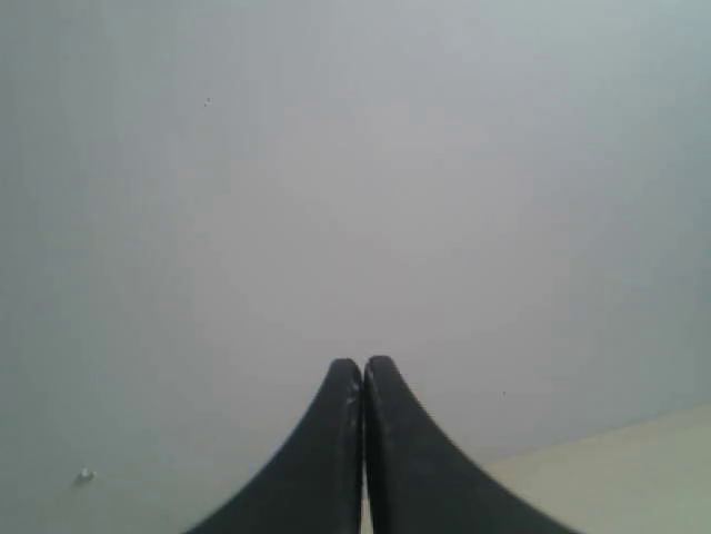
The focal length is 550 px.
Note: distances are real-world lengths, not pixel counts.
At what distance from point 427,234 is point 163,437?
1.382ft

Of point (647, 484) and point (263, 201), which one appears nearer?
point (647, 484)

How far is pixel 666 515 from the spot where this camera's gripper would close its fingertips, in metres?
0.517

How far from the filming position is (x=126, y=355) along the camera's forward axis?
69.8 centimetres

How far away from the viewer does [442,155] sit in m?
0.646

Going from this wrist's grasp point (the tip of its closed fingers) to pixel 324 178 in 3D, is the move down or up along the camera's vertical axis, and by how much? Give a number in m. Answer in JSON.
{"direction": "up", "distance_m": 0.114}

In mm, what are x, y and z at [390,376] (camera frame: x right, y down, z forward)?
(7, 26, 108)

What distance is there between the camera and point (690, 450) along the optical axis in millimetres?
587

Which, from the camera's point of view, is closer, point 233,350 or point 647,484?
point 647,484

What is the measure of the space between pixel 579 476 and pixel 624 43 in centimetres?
48.2

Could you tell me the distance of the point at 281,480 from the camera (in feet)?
0.240

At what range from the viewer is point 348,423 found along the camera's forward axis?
9.0cm

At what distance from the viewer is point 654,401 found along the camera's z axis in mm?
657

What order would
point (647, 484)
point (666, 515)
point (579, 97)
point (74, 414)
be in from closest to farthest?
point (666, 515)
point (647, 484)
point (579, 97)
point (74, 414)

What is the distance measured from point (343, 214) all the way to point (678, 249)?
1.281 ft

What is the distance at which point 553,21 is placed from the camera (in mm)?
624

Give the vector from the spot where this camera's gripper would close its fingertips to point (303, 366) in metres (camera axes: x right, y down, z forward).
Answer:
(-0.063, 0.116, 0.561)

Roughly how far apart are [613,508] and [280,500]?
0.576m

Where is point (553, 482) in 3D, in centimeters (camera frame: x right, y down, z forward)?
(22.0, 25.9, 60.6)

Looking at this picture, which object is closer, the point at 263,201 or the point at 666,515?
the point at 666,515

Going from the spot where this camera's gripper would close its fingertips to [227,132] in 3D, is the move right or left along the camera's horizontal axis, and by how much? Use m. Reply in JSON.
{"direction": "left", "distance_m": 0.153}

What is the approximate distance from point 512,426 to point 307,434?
0.649 metres

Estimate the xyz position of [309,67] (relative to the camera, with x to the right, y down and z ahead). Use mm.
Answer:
(-52, -209, 643)

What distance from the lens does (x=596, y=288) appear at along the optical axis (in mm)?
651

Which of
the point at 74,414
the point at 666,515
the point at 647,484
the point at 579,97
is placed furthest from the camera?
the point at 74,414

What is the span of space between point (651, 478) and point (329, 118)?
516 mm

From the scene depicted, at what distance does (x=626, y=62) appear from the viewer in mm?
624
